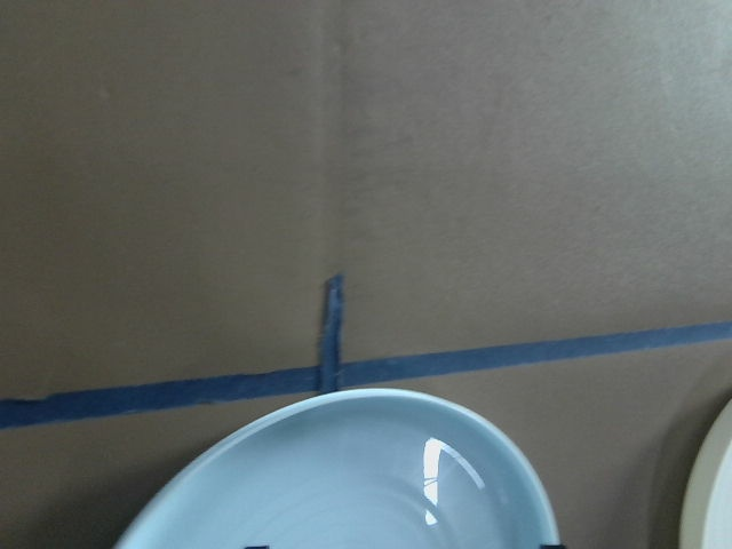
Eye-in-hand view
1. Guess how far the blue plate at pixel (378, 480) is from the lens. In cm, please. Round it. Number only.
21
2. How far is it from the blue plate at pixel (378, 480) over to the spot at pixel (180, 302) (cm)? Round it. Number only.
10
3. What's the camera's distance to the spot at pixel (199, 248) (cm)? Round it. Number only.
19
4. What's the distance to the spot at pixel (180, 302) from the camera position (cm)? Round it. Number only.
19
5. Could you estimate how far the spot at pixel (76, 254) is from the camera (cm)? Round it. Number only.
17
